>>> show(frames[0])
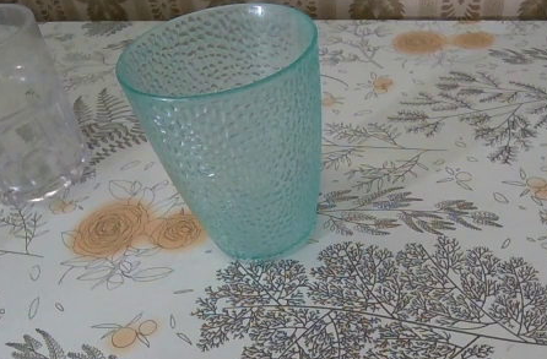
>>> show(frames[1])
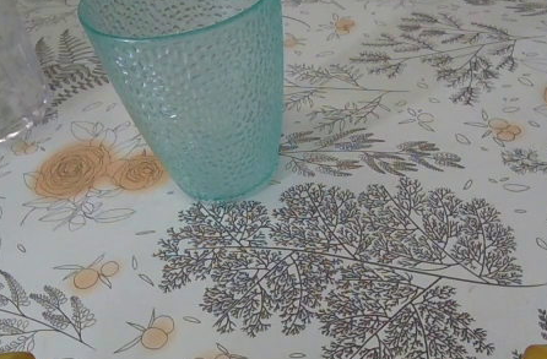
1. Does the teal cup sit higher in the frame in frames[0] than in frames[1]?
no
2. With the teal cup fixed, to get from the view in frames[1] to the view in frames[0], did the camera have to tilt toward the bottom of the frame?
no
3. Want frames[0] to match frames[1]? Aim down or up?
down
